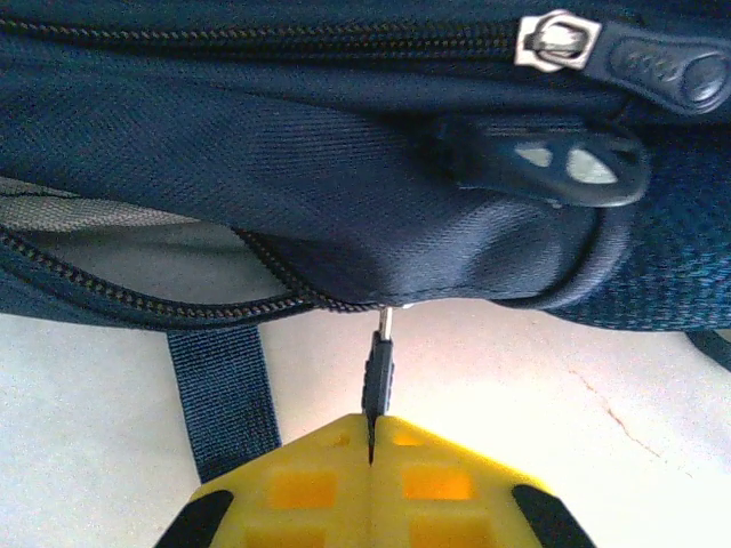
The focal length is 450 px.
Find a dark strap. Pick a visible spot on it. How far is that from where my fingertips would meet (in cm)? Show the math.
Where the fingertips would meet: pixel (373, 440), depth ~ 9.4 cm
Dark strap: pixel (219, 365), depth ~ 12.6 cm
Forward = object depth - fingertip depth = 12.6 - 9.4 = 3.2 cm
Right of the fingertips ~ -4.3 cm
Down from the fingertips ~ -0.9 cm
Straight-line distance = sqrt(forward**2 + right**2 + down**2) = sqrt(3.2**2 + (-4.3)**2 + (-0.9)**2) = 5.4 cm
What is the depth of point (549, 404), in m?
0.16
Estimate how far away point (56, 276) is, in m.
0.09
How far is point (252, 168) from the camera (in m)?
0.08
